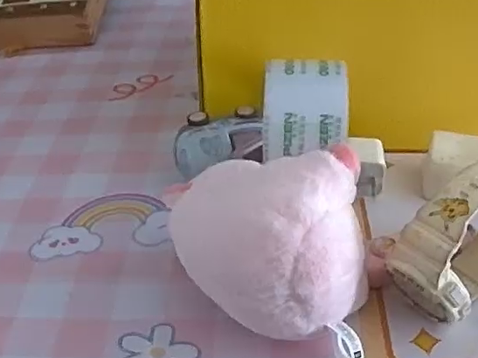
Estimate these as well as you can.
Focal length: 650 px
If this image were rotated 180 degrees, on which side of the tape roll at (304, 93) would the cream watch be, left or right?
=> left
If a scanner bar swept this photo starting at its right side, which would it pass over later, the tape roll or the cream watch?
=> the tape roll
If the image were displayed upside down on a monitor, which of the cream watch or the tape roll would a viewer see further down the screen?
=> the tape roll
